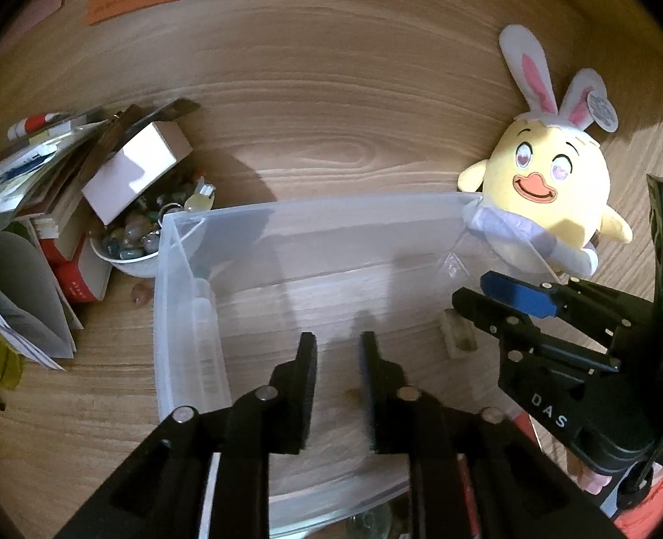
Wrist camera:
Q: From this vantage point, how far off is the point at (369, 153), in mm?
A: 262
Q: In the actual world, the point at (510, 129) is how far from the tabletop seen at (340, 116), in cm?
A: 19.2
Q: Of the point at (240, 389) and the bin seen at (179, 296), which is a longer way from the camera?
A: point at (240, 389)
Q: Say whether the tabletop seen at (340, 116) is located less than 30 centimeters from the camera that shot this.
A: Yep.
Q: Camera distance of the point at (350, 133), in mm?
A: 240
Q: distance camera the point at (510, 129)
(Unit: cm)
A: 23.2
